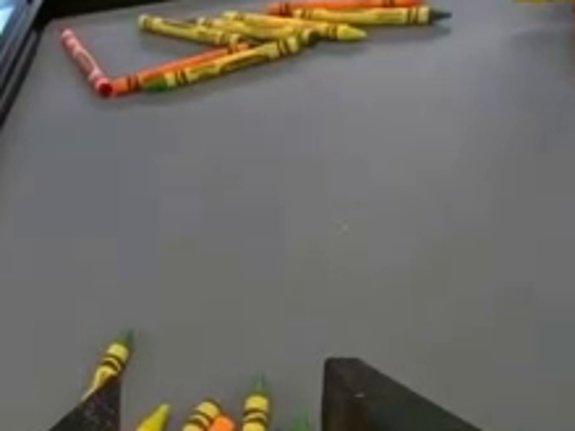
> Depth of the surface at (61,194) minus depth of the surface at (401,338)? A rough figure will do. Reply in plain English.
The surface at (61,194) is 0.09 m farther back.
> Looking at this photo, what's the depth of the surface at (390,306)? A rough figure will do. Reply in plain English.
Close to 0.34 m.
> between the surface at (79,171) and the surface at (341,408) which is further from camera
Reply in plain English.
The surface at (79,171), I'd say.
> depth from camera for the surface at (92,220)
A rough figure will do. Reply in plain English.
Around 0.41 m.
> Along the viewing direction, how far away is the surface at (173,202)? A rough figure will do. Reply in plain English.
Depth: 0.41 m.
